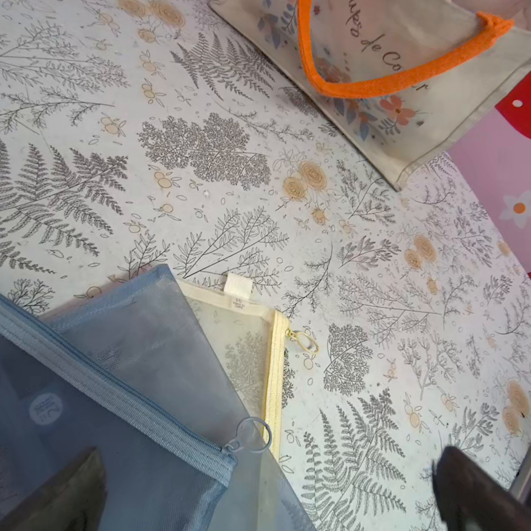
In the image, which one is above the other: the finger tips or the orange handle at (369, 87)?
the orange handle at (369, 87)
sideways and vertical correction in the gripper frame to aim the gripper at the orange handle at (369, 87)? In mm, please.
right by 93 / up by 85
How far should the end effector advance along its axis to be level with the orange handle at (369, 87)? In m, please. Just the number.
0.313
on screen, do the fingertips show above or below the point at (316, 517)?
above
